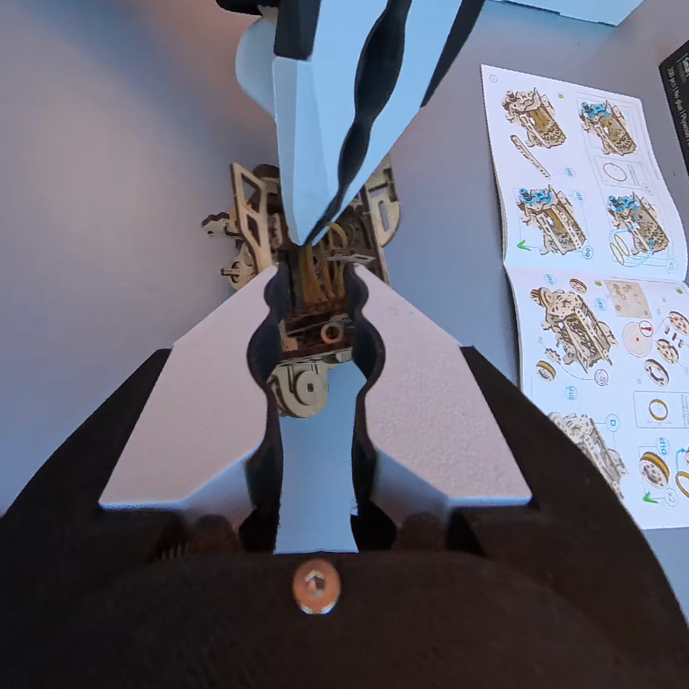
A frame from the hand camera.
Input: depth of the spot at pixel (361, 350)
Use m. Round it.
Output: about 0.11 metres
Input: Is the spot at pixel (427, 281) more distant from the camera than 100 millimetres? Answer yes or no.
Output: yes
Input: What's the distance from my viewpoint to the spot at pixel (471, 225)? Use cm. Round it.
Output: about 26 centimetres
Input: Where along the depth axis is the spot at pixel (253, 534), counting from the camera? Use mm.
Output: about 195 millimetres
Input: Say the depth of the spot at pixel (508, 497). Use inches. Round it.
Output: about 3 inches
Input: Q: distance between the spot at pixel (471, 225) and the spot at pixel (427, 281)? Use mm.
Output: about 52 millimetres
